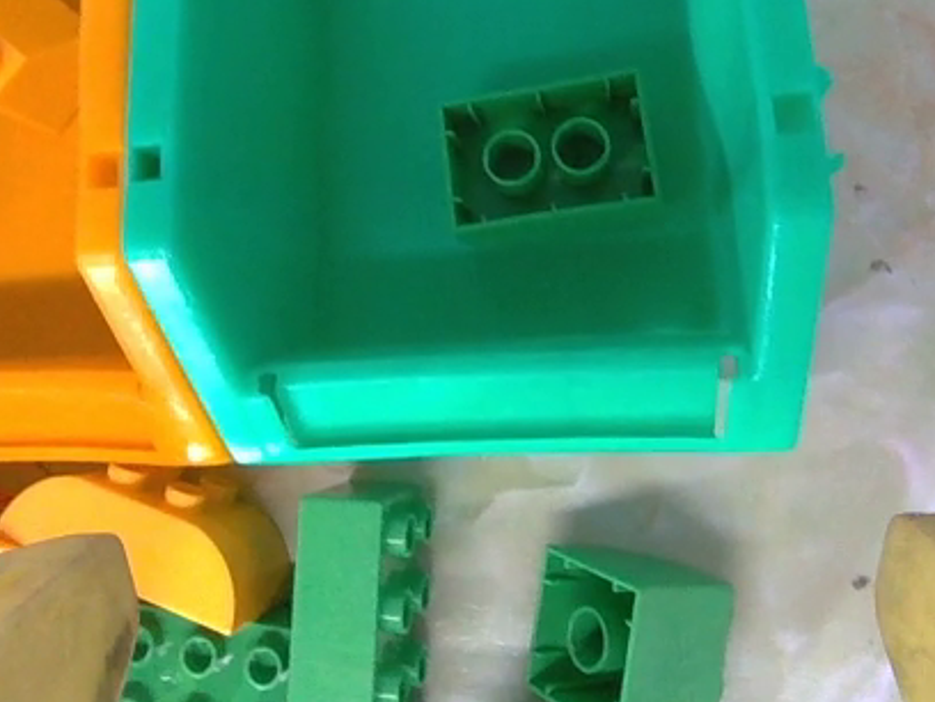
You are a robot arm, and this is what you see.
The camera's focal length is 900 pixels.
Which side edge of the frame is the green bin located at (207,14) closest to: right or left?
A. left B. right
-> A
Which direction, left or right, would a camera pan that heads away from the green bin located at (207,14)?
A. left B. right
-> B
